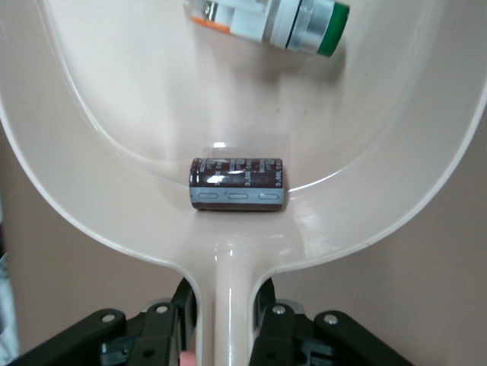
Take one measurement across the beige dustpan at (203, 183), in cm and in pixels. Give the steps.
Actual size ≈ 19.5 cm
Opposite edges: (33, 183), (444, 183)
Apparent size = 444 - 33 = 411 px
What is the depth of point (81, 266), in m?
0.395
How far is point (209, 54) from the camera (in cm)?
18.0
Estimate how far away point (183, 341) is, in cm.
12.5
